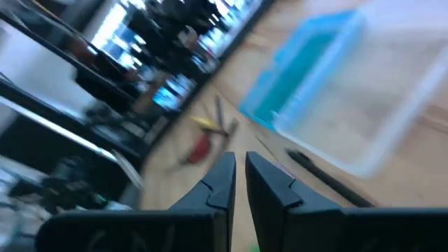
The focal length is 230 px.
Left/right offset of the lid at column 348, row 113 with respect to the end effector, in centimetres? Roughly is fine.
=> Right: 14 centimetres
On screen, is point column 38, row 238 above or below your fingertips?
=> Below
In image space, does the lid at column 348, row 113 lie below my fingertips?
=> No
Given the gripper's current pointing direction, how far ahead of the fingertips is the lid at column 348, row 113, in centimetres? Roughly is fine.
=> 16 centimetres
